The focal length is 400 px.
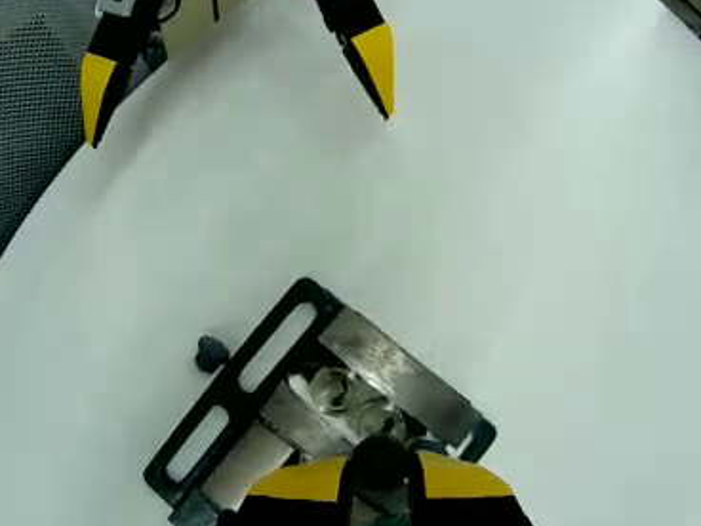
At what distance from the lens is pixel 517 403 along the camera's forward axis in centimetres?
20.5

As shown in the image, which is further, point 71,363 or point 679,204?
point 679,204

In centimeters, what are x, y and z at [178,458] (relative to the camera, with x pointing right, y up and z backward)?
(-9.6, -10.6, -19.0)

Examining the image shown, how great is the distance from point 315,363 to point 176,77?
213mm

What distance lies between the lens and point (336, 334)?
0.167 meters

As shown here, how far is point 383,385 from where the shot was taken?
0.533 feet

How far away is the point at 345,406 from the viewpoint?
0.511 feet

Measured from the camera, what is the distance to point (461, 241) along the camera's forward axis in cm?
22.4

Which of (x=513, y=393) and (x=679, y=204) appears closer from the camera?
(x=513, y=393)

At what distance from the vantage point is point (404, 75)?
24.6cm

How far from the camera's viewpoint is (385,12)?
0.259m

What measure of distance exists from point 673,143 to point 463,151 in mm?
206

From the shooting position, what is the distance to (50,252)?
212 millimetres

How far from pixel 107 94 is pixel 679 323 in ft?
1.261

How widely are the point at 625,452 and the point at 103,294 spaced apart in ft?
1.127

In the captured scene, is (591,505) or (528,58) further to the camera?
(528,58)

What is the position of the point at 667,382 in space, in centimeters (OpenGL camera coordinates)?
(22.0, -8.3, -20.9)

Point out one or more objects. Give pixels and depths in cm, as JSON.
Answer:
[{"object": "stopper", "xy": [380, 469], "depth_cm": 11.5}]
